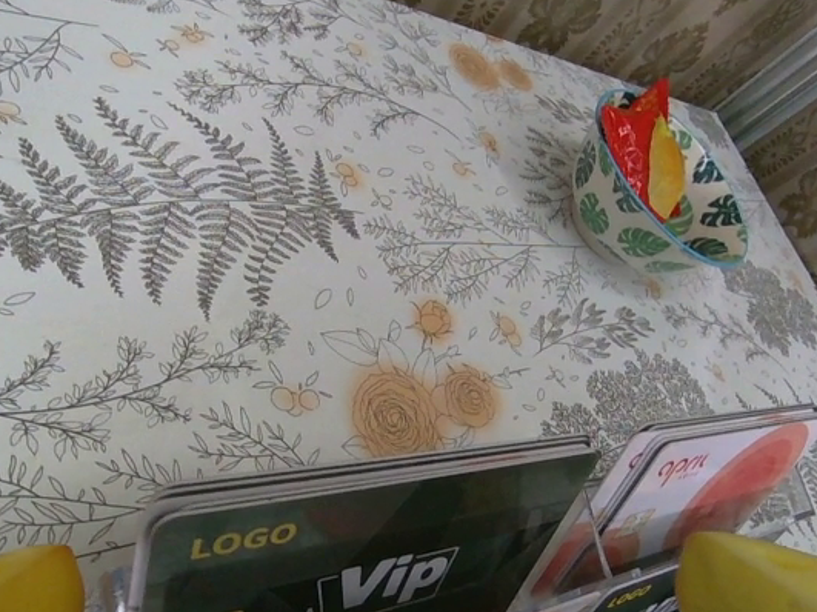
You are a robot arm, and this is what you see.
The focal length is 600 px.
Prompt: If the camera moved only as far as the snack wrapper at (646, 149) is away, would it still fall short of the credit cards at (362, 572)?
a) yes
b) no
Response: b)

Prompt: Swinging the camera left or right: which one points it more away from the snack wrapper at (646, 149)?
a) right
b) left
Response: b)

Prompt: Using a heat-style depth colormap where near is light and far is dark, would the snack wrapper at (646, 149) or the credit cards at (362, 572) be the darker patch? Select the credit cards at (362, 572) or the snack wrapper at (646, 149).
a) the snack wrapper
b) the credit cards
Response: a)

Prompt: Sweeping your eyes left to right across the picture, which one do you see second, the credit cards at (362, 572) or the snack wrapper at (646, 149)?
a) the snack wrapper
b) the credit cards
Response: a)

